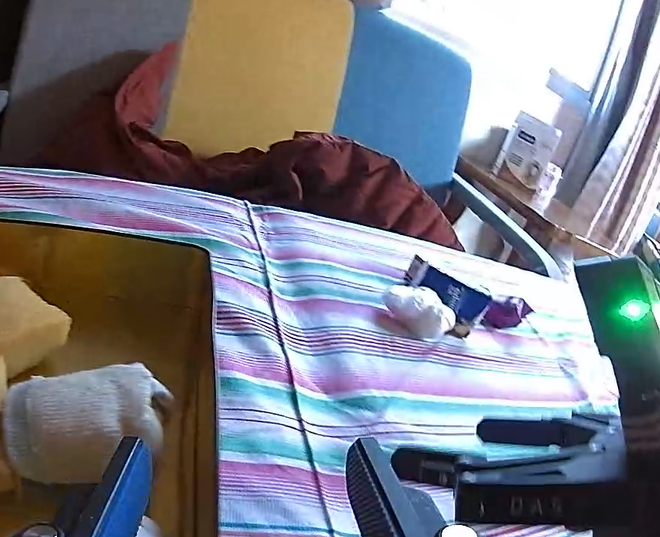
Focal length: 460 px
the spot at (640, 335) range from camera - 144 mm
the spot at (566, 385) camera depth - 452 mm
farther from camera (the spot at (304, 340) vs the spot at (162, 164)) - the spot at (162, 164)
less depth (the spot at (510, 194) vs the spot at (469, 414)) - the spot at (469, 414)
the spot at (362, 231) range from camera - 594 mm
